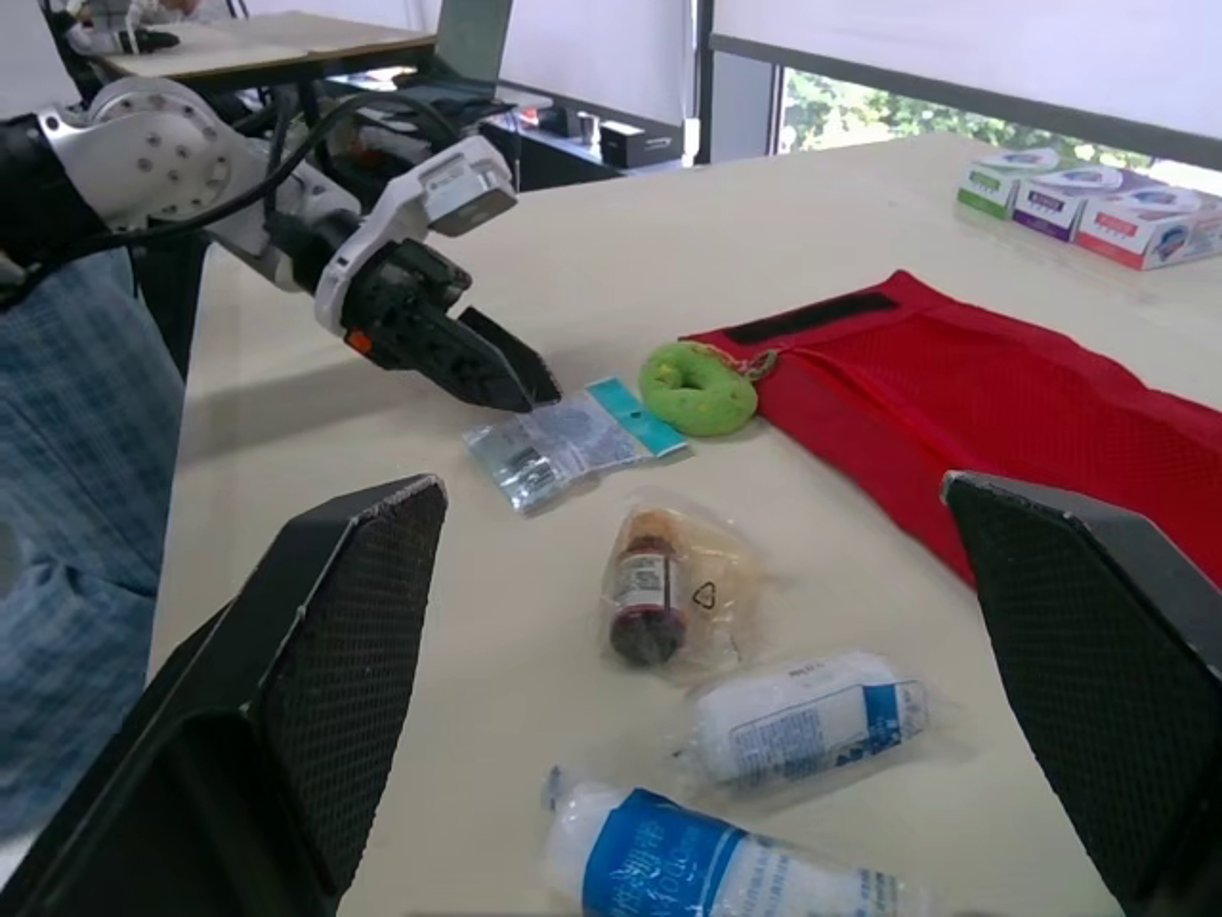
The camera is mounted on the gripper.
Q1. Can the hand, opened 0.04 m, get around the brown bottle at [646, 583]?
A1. Yep.

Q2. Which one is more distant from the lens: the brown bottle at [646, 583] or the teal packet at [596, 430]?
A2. The teal packet.

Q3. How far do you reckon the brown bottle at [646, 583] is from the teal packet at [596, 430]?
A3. 13 cm.

